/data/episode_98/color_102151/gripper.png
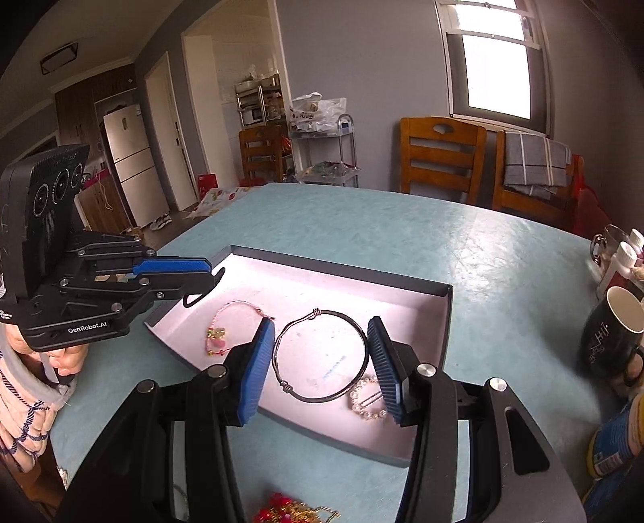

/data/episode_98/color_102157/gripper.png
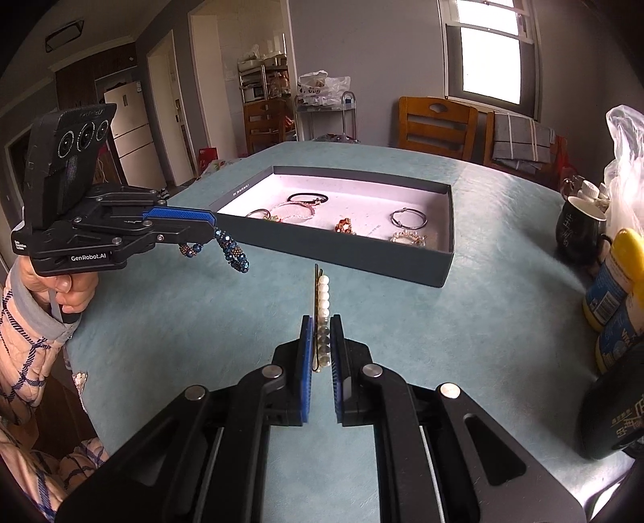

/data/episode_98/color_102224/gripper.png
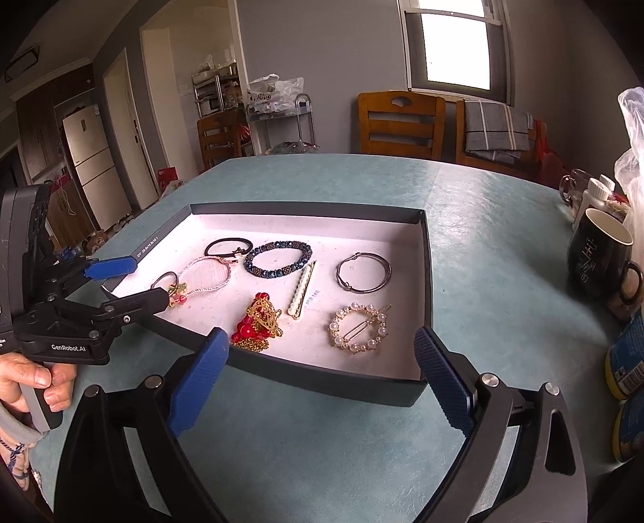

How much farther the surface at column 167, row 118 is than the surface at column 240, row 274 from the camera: 147.5 centimetres.
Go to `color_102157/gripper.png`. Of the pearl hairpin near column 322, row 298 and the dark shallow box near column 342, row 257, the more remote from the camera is the dark shallow box.
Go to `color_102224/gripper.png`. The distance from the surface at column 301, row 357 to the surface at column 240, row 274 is 11.1 centimetres.
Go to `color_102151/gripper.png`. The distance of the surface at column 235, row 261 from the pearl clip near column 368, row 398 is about 26.2 centimetres.
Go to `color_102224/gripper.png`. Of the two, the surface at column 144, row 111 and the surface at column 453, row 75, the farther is the surface at column 144, row 111.
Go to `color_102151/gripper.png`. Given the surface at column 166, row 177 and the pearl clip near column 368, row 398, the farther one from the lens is the surface at column 166, row 177.
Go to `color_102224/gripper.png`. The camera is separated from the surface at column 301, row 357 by 16.0 centimetres.
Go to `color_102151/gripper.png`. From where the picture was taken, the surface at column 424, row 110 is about 94.9 centimetres away.
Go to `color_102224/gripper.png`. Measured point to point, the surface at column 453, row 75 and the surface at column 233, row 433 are 145.5 centimetres apart.
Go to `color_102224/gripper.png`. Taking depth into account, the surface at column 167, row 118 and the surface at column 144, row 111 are 30.0 centimetres apart.
